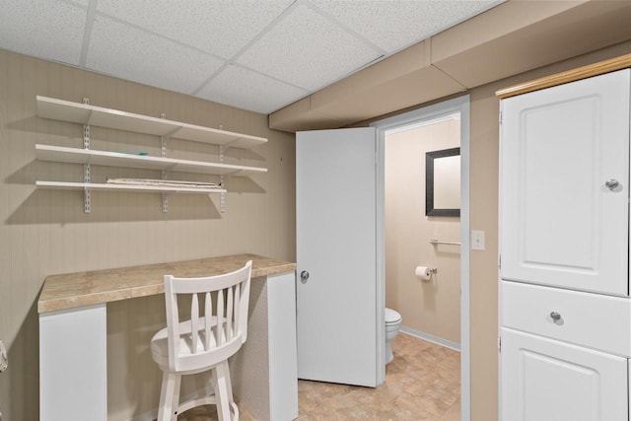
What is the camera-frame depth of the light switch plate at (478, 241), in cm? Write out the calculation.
Edges: (477, 230), (477, 250)
True size across the line of sight ≈ 12.8 cm
Size in the image = 250 - 230 = 20 px
Focal length ≈ 300 px
Distance from the camera = focal length * true size / size in the image = 300 * 12.8 / 20 = 192.0 cm
